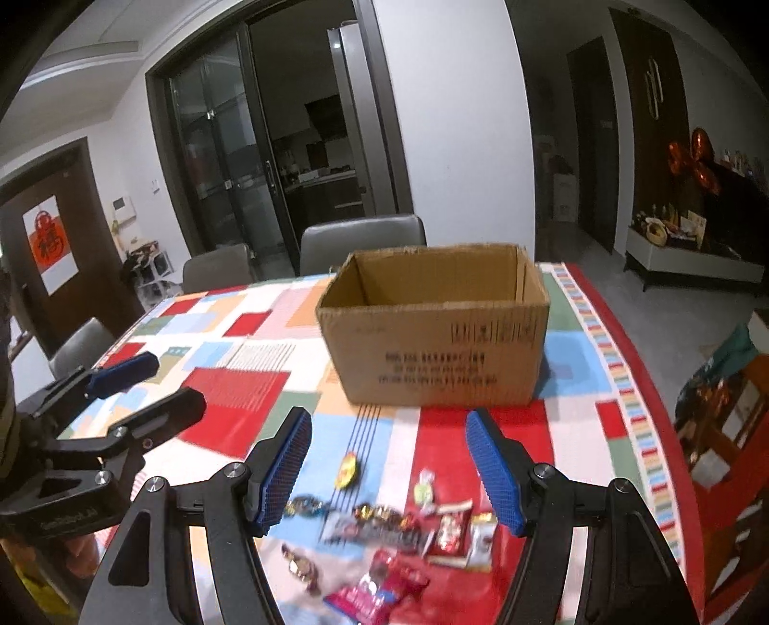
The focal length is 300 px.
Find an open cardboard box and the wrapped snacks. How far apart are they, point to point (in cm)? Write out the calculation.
Open cardboard box: pixel (435, 331), depth ~ 27.7 cm
Wrapped snacks: pixel (408, 529), depth ~ 22.6 cm
Difference across the image ~ 18.1 cm
Depth difference = 27.7 - 22.6 = 5.1 cm
Distance = sqrt(difference across the image**2 + depth difference**2) = sqrt(18.1**2 + 5.1**2) = 18.8 cm
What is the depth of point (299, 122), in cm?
280.2
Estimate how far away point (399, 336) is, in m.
0.29
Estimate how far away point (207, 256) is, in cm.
88.4
